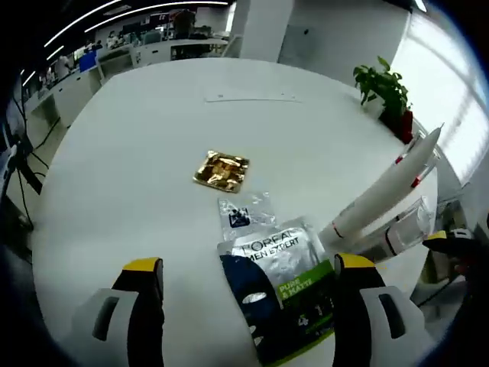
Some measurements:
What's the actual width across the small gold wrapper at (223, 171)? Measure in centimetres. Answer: 6.0
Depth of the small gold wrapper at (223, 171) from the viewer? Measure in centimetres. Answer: 22.0
